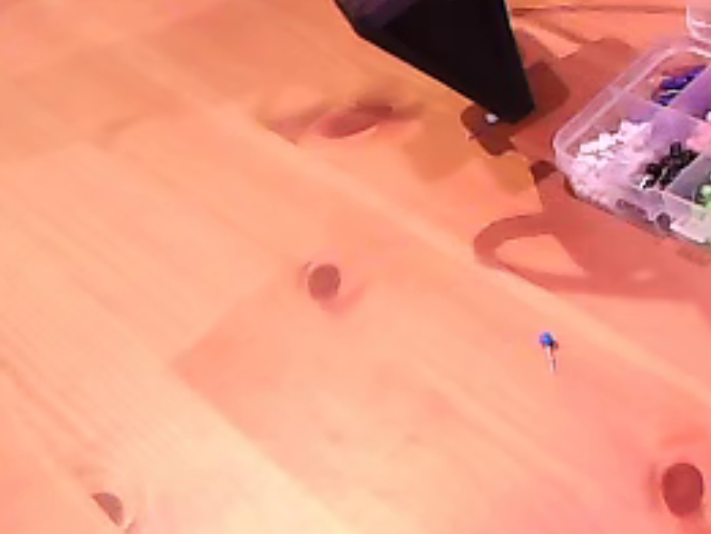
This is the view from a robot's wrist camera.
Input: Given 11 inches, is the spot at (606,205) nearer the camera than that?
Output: no
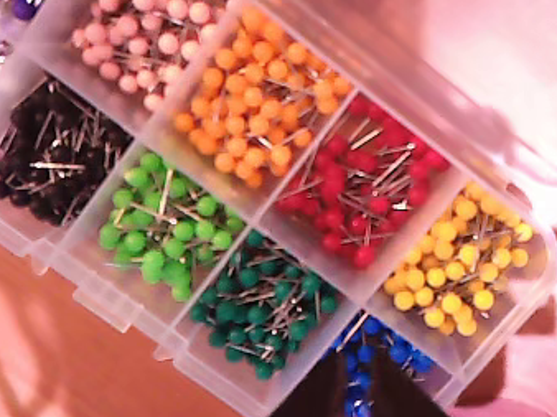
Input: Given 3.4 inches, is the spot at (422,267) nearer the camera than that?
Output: no
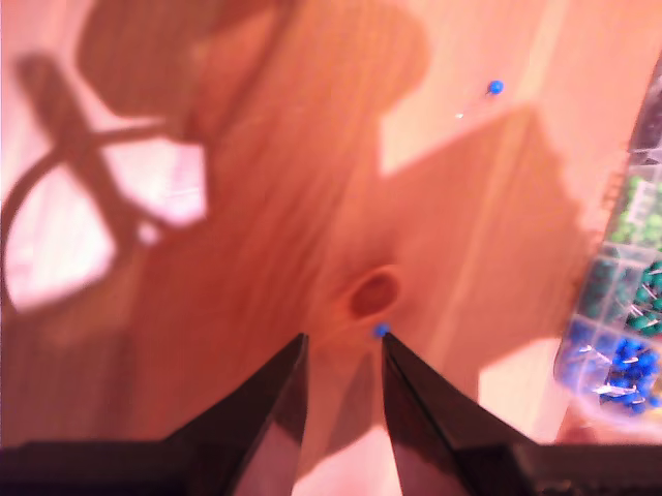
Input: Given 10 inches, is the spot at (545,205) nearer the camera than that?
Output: yes
